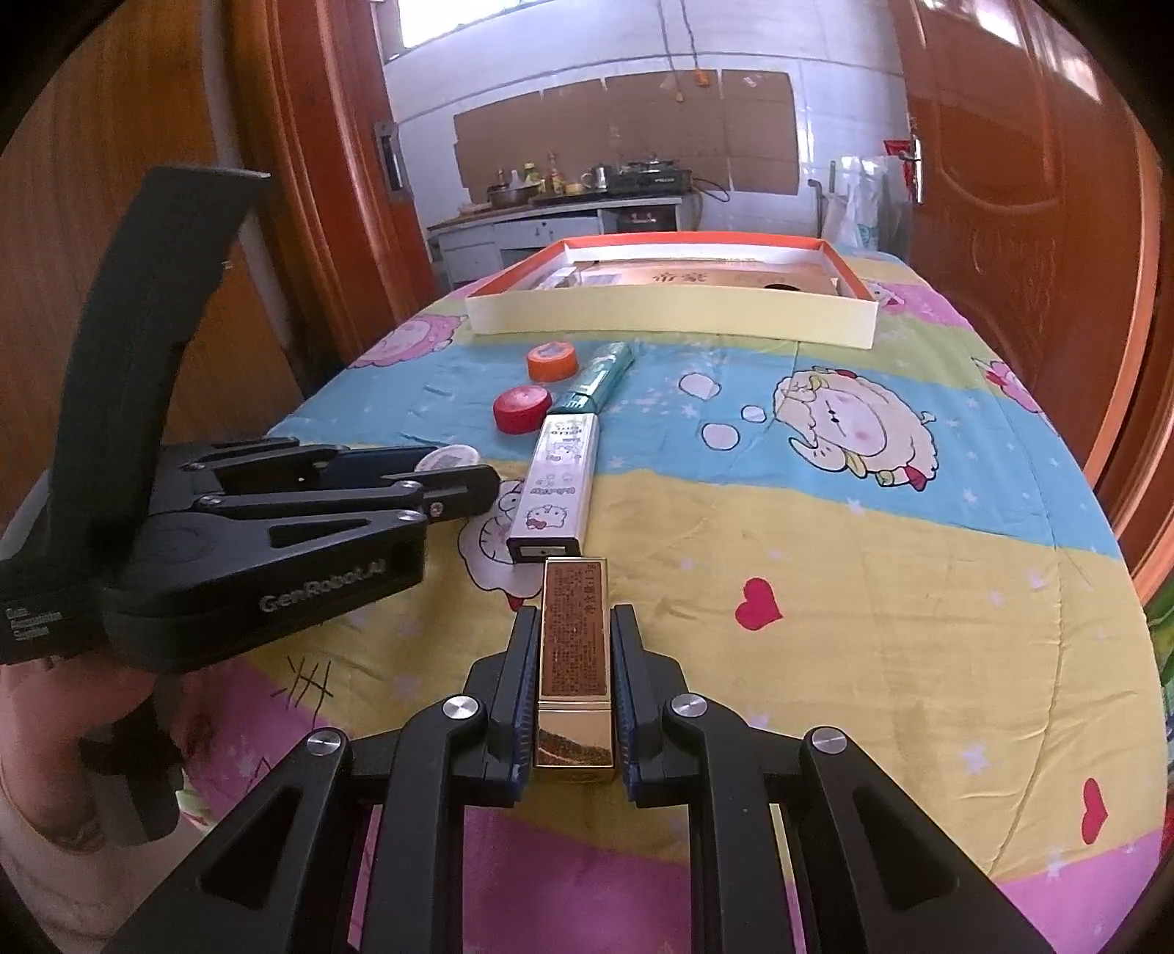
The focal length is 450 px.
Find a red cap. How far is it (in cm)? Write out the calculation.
Pixel: (519, 409)
Edge pixels: (495, 416), (552, 402)
Size in pixels = sqrt((552 - 495)^2 + (416 - 402)^2) = 59 px
Physical size ≈ 2.8 cm
Depth = focal length * physical size / size in pixels = 450 * 2.8 / 59 = 21.4 cm
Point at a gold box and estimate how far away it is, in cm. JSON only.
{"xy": [572, 740], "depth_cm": 8.9}
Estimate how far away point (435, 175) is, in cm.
206.3
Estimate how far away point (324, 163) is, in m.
0.27
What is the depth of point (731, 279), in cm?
34.0
